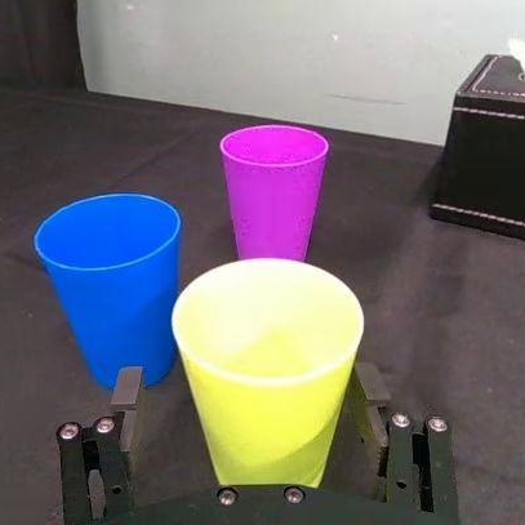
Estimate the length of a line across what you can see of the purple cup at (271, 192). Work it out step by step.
True size ~ 5.3 cm
Edges: (228, 192), (319, 192)
Apparent size = 319 - 228 = 91 px
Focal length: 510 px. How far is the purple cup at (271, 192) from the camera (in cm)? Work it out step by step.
Depth = focal length * true size / apparent size = 510 * 5.3 / 91 = 29.7 cm
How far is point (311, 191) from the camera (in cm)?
29.3
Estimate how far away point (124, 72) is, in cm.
101.5
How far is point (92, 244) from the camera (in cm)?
25.6
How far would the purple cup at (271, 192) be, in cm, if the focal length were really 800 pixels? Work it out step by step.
Depth = focal length * true size / apparent size = 800 * 5.3 / 91 = 46.6 cm
